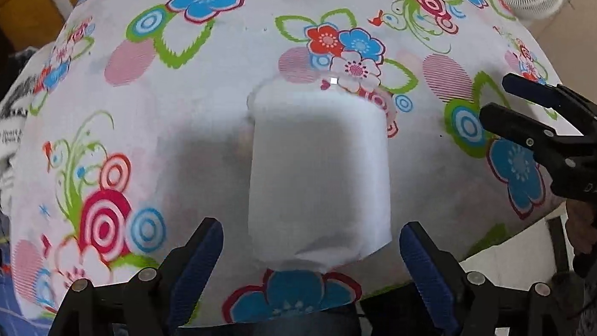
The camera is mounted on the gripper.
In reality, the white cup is three inches wide.
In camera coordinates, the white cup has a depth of six inches.
